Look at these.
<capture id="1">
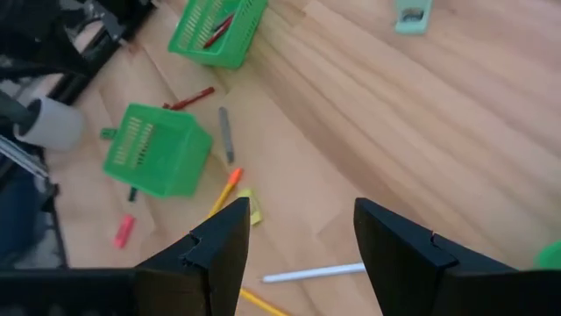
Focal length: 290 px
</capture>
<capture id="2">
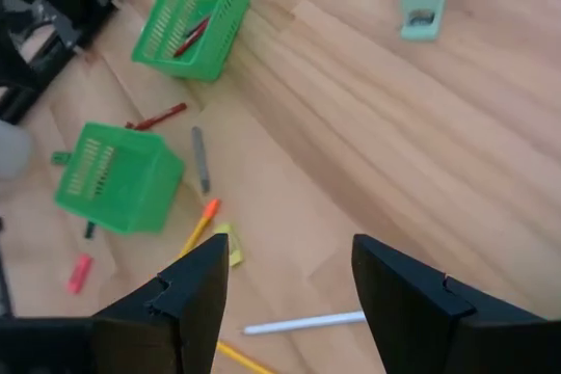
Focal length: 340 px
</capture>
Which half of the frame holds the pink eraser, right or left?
left
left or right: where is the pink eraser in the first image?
left
